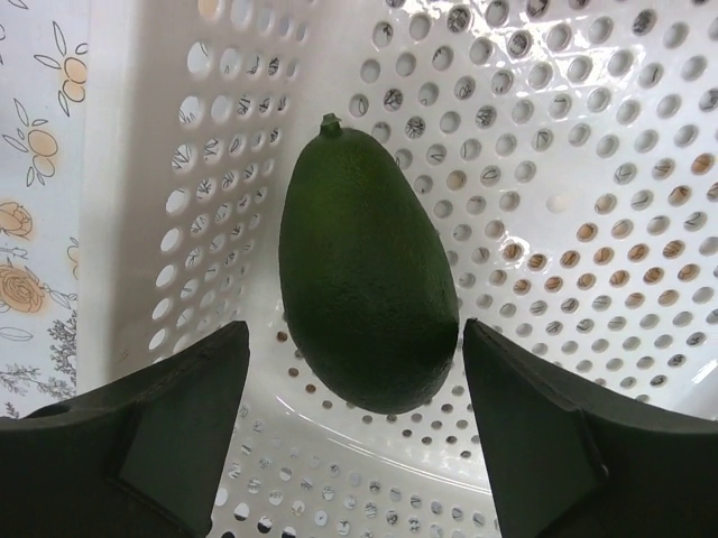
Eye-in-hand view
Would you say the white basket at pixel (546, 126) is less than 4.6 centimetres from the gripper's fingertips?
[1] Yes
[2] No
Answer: 2
